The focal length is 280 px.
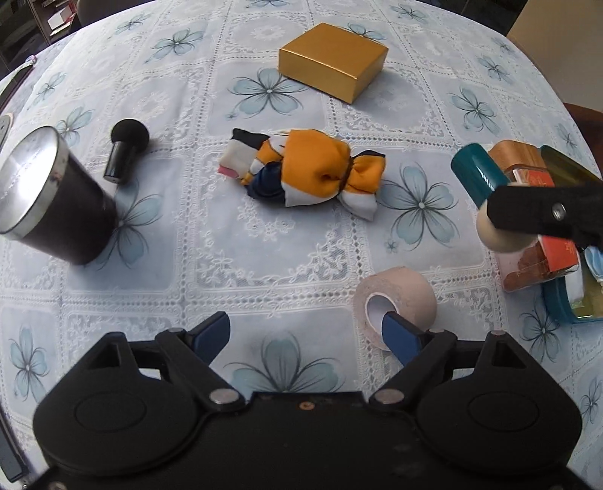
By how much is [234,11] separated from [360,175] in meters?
0.373

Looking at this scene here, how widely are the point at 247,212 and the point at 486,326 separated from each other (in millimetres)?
221

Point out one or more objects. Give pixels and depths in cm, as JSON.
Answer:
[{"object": "pink tape roll", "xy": [400, 302], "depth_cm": 14.4}]

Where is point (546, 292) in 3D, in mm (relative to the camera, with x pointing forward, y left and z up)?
(207, -241, -45)

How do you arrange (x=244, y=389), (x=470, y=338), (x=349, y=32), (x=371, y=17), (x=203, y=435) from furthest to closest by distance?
(x=371, y=17)
(x=349, y=32)
(x=470, y=338)
(x=244, y=389)
(x=203, y=435)

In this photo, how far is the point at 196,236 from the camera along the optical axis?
0.203 metres

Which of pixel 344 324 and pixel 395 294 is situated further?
pixel 344 324

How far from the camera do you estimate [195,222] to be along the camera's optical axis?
8.09 inches

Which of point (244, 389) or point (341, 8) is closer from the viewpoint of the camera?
point (244, 389)

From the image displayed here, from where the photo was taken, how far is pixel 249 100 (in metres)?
0.248

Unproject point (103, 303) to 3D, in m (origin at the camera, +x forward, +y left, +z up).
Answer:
(0.178, 0.164, -0.044)

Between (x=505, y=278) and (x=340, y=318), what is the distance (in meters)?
0.155

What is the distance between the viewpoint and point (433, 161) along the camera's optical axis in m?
0.246

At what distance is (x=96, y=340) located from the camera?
0.552 feet

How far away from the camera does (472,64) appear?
32.6cm

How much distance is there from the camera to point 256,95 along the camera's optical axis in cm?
25.1

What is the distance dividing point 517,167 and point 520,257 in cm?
7.6

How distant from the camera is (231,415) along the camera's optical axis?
0.054 metres
